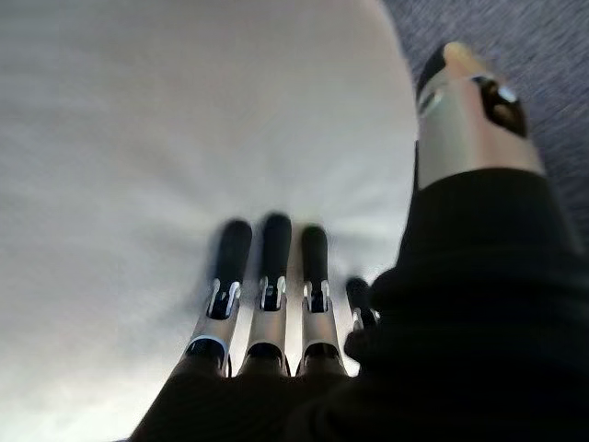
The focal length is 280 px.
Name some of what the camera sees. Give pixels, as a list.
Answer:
- cushion [185,138]

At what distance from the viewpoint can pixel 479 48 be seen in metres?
0.350
